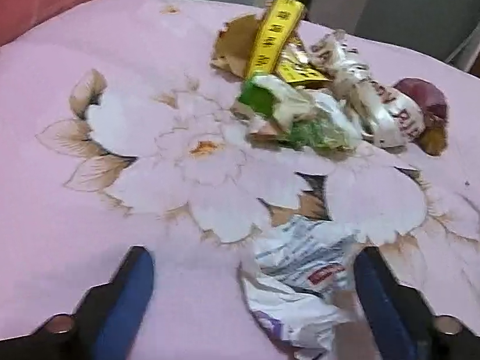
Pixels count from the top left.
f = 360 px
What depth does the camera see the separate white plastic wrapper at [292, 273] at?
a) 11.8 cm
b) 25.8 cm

a

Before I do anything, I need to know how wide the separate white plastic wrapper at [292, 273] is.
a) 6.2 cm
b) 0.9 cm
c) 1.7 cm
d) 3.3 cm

d

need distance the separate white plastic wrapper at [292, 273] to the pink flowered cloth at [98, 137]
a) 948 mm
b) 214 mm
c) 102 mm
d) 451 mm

c

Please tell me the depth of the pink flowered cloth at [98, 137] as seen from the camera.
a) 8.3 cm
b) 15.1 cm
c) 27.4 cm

b

